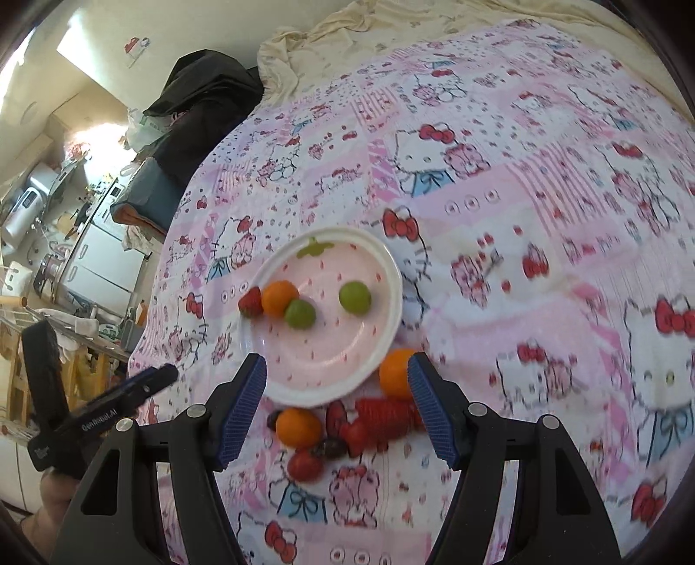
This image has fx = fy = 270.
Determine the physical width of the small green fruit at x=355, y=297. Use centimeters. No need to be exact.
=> 3 cm.
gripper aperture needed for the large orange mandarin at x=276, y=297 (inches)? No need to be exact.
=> 2 in.
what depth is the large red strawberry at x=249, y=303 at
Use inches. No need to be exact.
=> 12 in.
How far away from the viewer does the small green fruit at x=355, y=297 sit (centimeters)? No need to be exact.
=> 25 cm.
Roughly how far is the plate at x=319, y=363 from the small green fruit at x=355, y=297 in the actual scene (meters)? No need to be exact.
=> 0.08 m.
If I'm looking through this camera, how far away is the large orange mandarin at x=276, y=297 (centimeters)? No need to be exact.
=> 29 cm.
